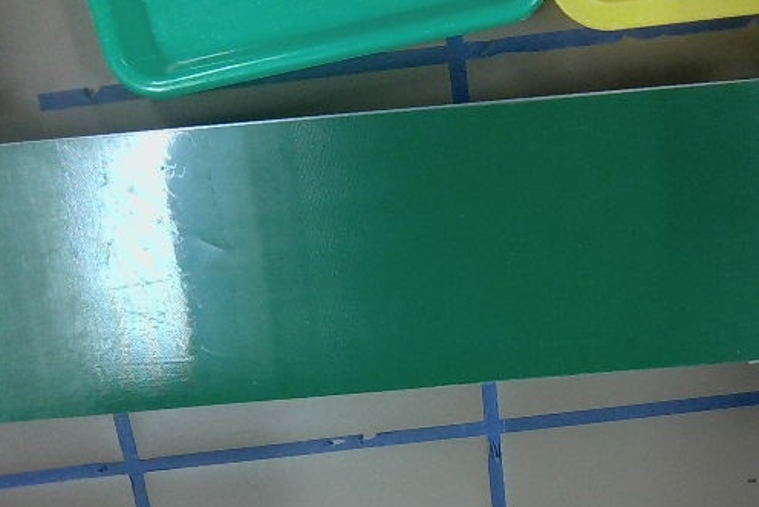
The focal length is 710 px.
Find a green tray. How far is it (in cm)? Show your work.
Pixel: (185, 25)
Edge pixels: (97, 26), (490, 26)
Size in the image = 490 - 97 = 393 px
Actual size ≈ 21.5 cm
Depth = focal length × actual size / size in the image = 710 × 21.5 / 393 = 38.8 cm
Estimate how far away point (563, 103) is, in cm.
36.0
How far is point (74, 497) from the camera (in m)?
0.489
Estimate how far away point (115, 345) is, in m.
0.386
